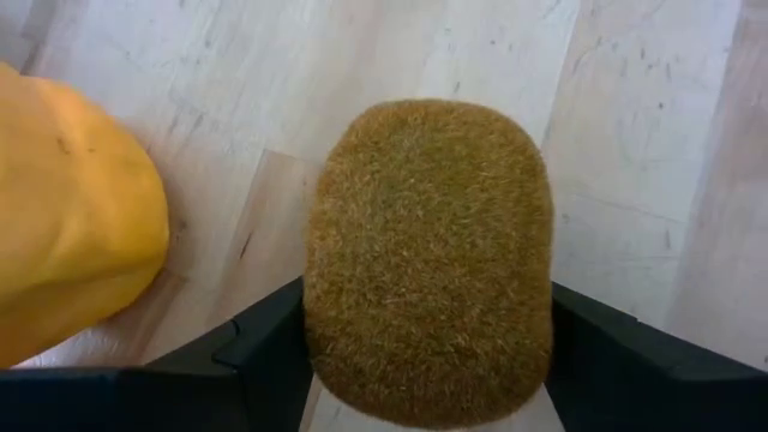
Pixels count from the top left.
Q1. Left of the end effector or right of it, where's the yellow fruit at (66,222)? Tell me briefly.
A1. My answer: left.

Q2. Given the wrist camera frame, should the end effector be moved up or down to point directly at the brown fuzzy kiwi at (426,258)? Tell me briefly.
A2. The answer is up.

